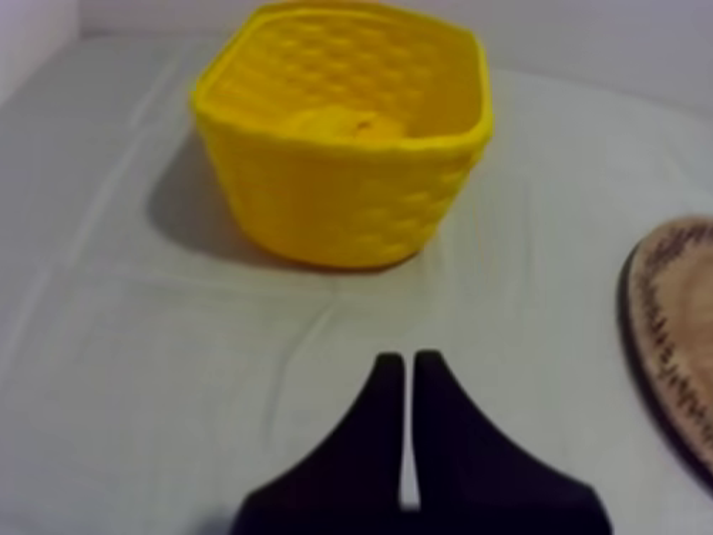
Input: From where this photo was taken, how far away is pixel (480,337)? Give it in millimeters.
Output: 361 millimeters
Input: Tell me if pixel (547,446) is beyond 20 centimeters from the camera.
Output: Yes
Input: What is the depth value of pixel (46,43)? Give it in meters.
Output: 0.598 meters
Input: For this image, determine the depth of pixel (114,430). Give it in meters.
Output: 0.287 meters
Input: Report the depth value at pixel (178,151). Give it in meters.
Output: 0.486 meters
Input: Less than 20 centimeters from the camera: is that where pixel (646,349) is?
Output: No
